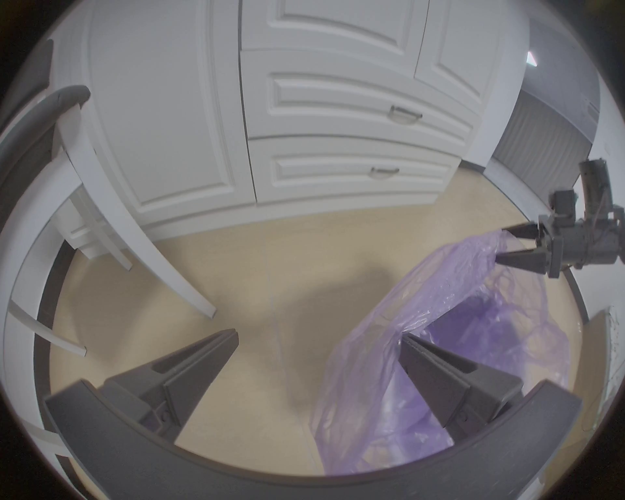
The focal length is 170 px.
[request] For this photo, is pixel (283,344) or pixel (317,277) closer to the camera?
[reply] That would be pixel (283,344).
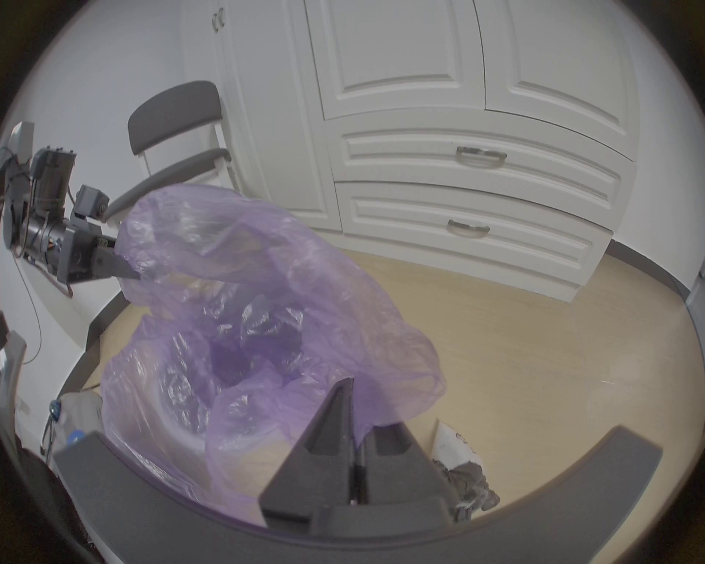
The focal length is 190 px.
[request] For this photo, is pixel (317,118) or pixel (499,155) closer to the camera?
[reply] That would be pixel (499,155).
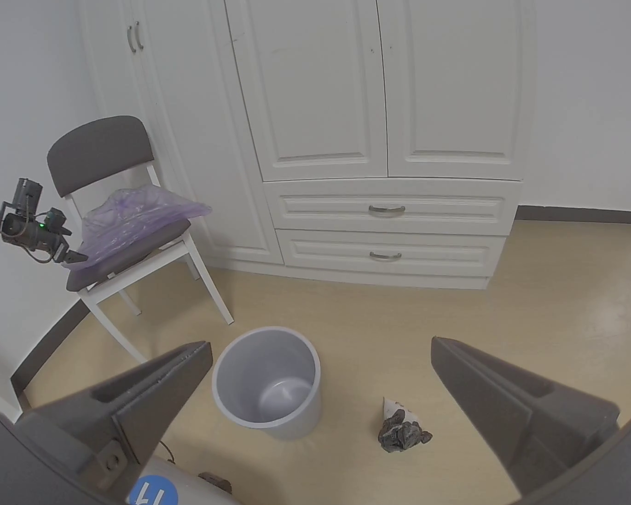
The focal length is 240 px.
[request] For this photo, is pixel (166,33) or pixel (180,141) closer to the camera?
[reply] That would be pixel (166,33).
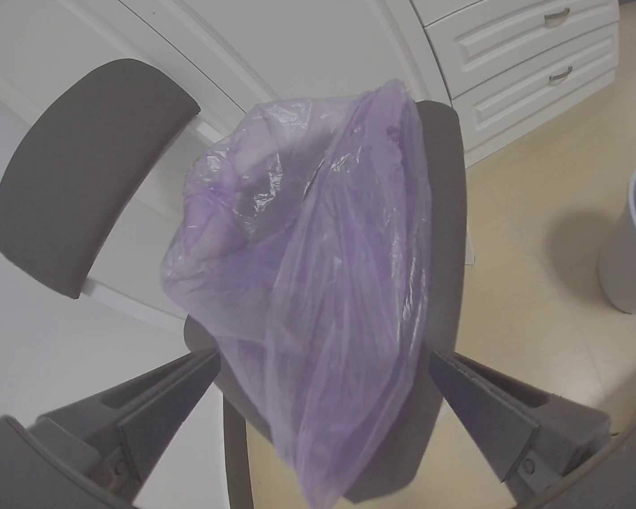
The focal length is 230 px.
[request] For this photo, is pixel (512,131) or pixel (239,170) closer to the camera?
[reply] That would be pixel (239,170).
